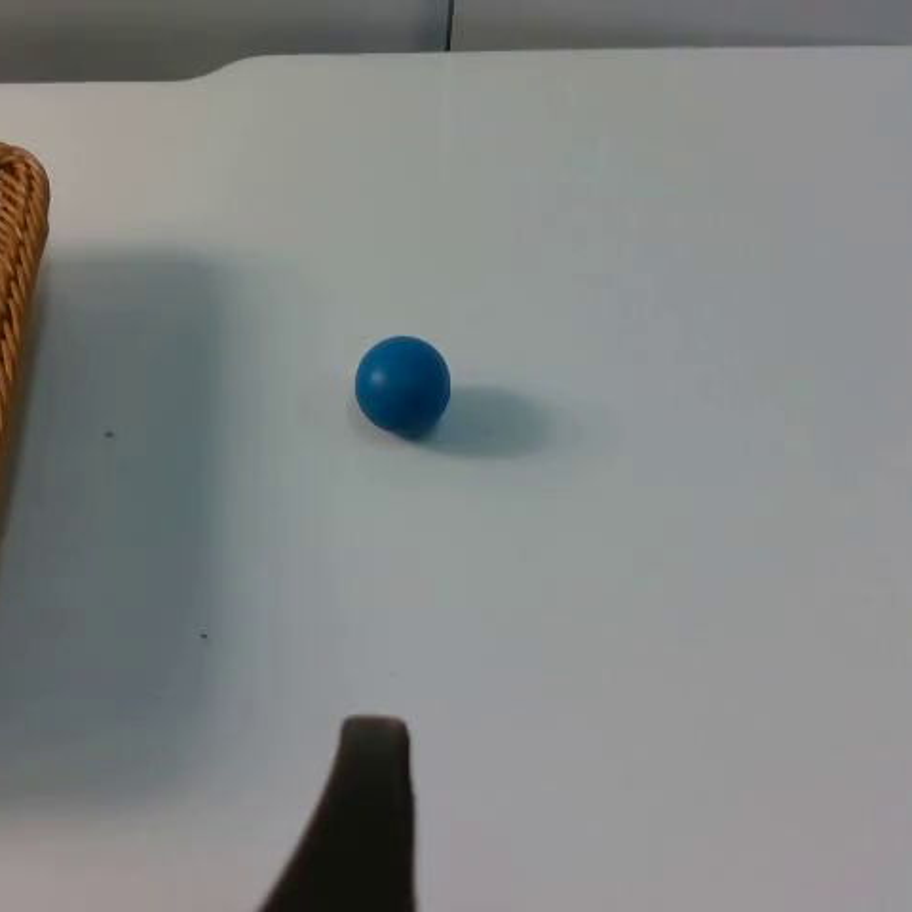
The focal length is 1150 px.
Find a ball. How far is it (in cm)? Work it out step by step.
Position in the image: (403, 386)
Edge pixels: (356, 370), (450, 401)
Span in pixels = √((450 - 356)² + (401 - 370)²) = 99 px
True span ≈ 4.3 cm
Depth = focal length × true span / span in pixels = 1150 × 4.3 / 99 = 49.9 cm
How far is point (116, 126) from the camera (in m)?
0.69
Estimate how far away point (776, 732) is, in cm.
42.7
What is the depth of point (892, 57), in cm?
73.2
